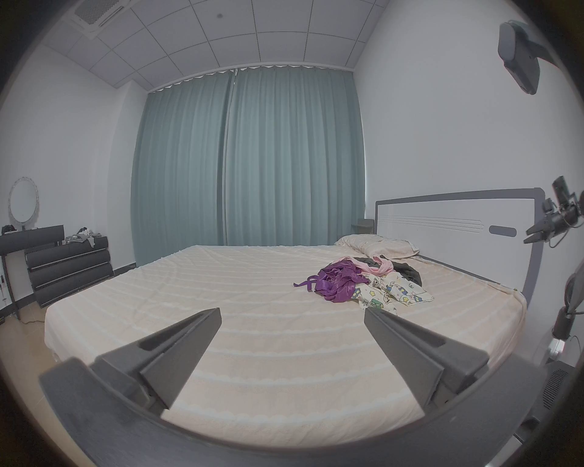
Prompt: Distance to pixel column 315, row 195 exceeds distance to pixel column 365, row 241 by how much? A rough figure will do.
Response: 2 feet

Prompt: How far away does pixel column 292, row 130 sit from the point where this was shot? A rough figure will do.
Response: 6 feet

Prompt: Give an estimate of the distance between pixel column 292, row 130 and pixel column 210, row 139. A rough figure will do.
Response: 3 feet

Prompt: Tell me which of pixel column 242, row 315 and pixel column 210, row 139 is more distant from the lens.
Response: Pixel column 210, row 139

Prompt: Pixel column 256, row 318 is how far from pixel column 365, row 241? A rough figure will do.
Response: 3 feet

